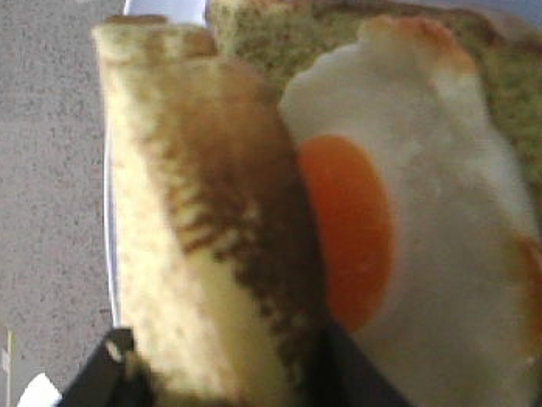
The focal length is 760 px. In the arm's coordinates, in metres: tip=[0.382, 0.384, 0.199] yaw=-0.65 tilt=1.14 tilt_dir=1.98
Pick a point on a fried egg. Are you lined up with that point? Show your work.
Fried egg: pixel (416, 238)
Going straight down, the gripper lands at: (402, 363)
Error right in the picture ~ 0.004 m
Error up in the picture ~ 0.022 m
Picture right, in the arm's axes = (cos(yaw), sin(yaw)) = (cos(-0.65), sin(-0.65)) = (0.796, -0.605)
Picture up, in the arm's axes = (-sin(yaw), cos(yaw)) = (0.605, 0.796)
Move = error right * picture right + error up * picture up = 0.004 * (0.796, -0.605) + 0.022 * (0.605, 0.796) = (0.016, 0.015) m
Goal = tip + move = (0.382, 0.384) + (0.016, 0.015) = (0.398, 0.399) m
Distance to move = sqrt(0.016**2 + 0.015**2) = 0.022 m
Lined up (within 0.02 m)? 0.022 >= 0.02, so no
